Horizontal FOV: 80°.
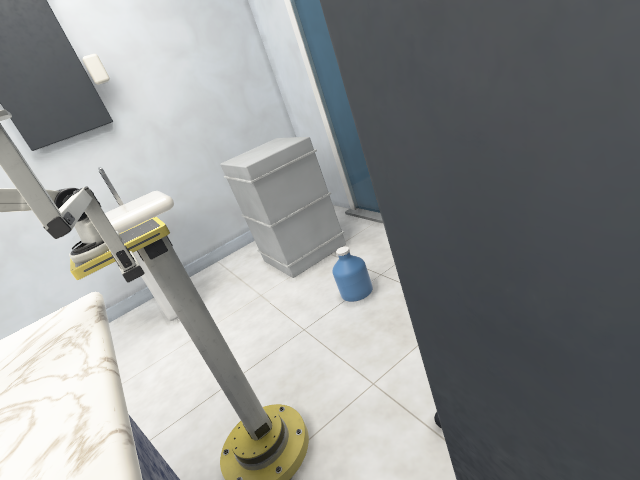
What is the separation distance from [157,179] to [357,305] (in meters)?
1.954

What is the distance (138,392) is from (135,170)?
1674 mm

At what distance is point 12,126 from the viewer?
2.529 meters

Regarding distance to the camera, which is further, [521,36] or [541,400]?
[541,400]

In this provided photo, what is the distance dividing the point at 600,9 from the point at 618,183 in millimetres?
138

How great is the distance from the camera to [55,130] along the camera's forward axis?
2.603 meters

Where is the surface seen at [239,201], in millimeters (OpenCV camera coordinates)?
(-594, -284, 2823)

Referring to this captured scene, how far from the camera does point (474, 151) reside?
0.428m

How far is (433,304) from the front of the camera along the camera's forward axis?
64.5 centimetres

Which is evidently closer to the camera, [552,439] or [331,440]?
[552,439]

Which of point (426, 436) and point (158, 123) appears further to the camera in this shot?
point (158, 123)

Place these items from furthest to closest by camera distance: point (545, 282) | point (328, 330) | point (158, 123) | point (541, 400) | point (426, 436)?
point (158, 123) > point (328, 330) > point (426, 436) > point (541, 400) > point (545, 282)

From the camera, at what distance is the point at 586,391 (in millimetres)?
469

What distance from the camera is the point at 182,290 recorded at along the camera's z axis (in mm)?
1183

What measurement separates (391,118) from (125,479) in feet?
2.000

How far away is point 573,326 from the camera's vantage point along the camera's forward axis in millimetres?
437

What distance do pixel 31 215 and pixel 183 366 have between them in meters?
1.594

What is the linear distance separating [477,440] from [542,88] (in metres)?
0.687

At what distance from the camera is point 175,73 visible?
2985 mm

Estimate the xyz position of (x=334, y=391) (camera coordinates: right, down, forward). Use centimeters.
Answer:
(6.4, 67.0, 169.1)

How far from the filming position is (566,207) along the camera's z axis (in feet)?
1.228

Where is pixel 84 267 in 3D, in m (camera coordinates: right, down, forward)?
(-0.614, 0.072, 0.997)

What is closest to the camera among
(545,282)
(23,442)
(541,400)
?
(545,282)
